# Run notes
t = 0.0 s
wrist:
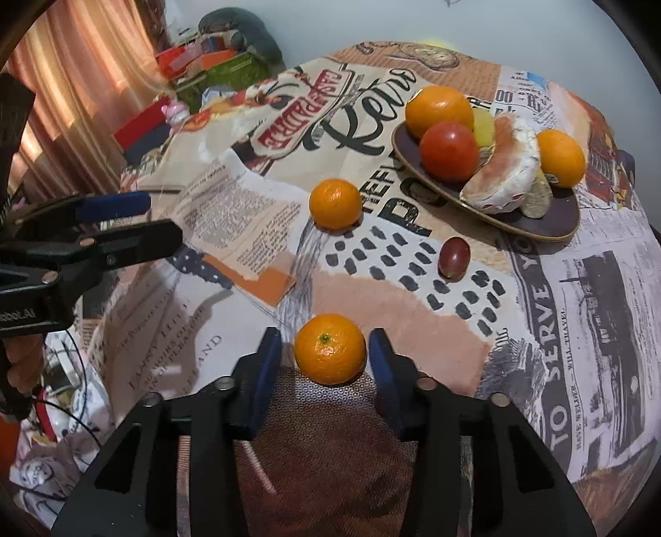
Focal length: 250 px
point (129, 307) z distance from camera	0.169 metres
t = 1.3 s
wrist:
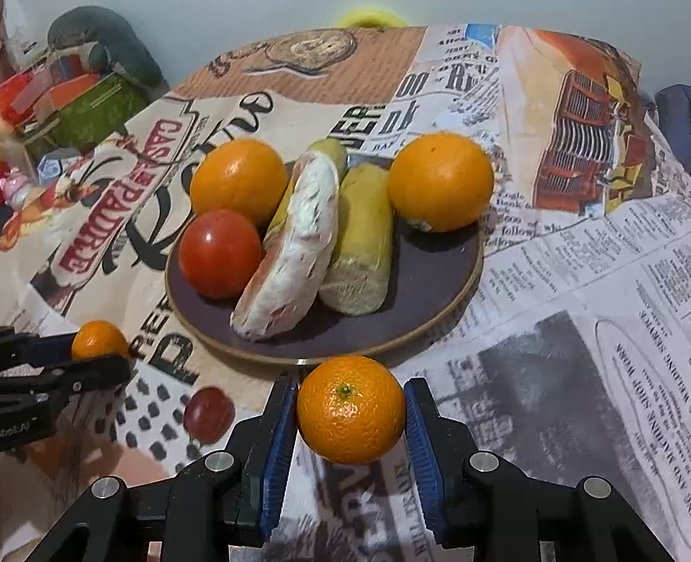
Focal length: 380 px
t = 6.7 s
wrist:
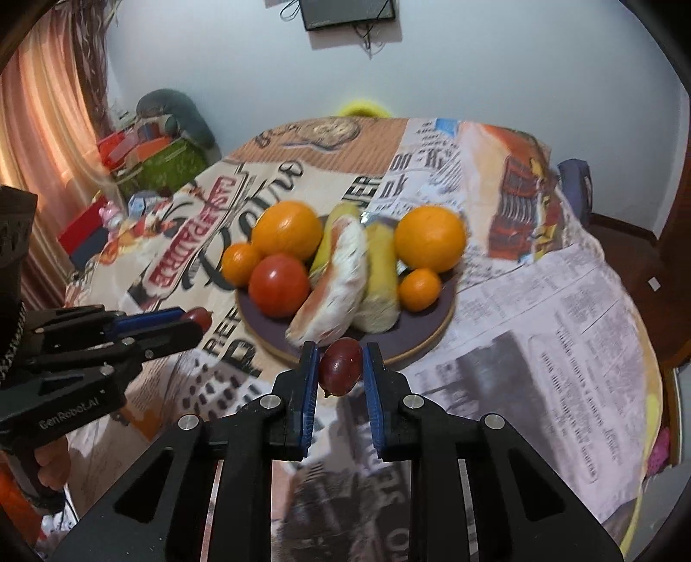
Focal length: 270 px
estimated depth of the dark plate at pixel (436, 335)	0.176 metres
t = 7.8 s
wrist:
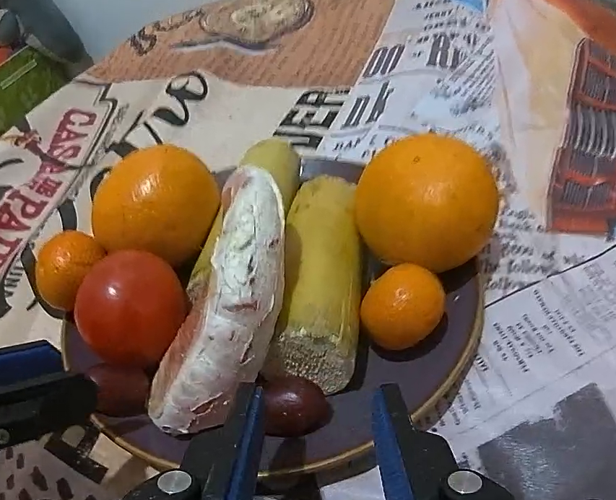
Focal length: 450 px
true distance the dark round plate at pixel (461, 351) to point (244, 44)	0.395 metres
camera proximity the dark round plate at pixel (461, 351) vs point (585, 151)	the dark round plate at pixel (461, 351)
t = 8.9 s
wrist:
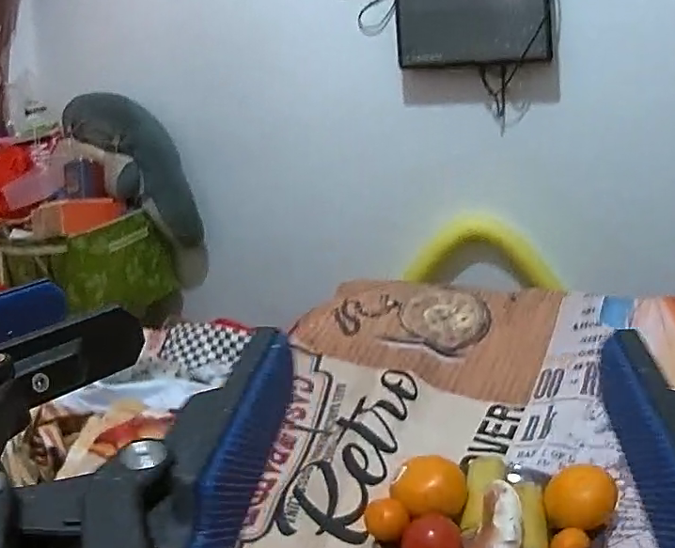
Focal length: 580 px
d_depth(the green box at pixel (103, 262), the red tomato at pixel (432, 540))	1.201 metres
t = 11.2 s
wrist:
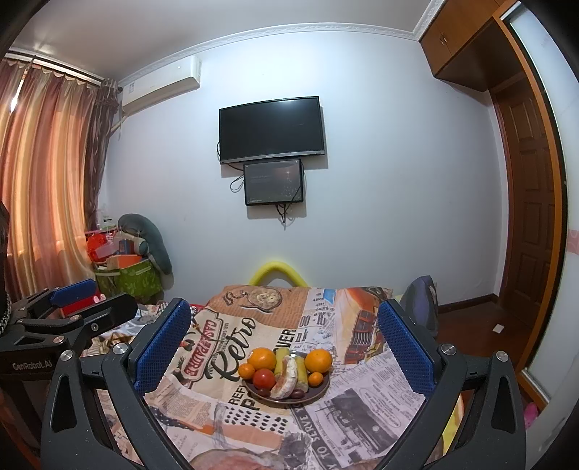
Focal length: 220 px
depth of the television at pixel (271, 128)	1.385 metres
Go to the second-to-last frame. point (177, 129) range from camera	1.794 metres
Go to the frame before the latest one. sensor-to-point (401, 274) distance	1.663 metres
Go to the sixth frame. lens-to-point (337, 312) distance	0.687 metres
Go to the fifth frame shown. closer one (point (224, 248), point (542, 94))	point (542, 94)
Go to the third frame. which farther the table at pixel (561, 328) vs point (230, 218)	point (230, 218)
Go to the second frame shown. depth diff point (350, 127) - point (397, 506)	0.223 metres
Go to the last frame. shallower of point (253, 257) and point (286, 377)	point (286, 377)
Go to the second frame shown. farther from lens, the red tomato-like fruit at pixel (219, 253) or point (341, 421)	the red tomato-like fruit at pixel (219, 253)
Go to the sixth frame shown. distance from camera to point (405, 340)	0.085 metres
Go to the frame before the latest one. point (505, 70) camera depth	1.365 metres
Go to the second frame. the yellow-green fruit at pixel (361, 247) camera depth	0.185 metres
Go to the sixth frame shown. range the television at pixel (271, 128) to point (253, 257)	0.914 metres
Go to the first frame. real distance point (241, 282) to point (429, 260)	0.122 metres
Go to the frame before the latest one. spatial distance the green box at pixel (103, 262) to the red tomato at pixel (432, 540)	1.435 metres
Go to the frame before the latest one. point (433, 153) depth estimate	1.513 metres
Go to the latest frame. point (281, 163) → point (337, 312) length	1.049 metres
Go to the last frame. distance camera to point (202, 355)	0.522 metres
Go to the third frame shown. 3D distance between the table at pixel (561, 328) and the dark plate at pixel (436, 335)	0.121 metres
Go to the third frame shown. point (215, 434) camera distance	0.063 metres
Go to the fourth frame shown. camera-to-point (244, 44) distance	0.431 metres
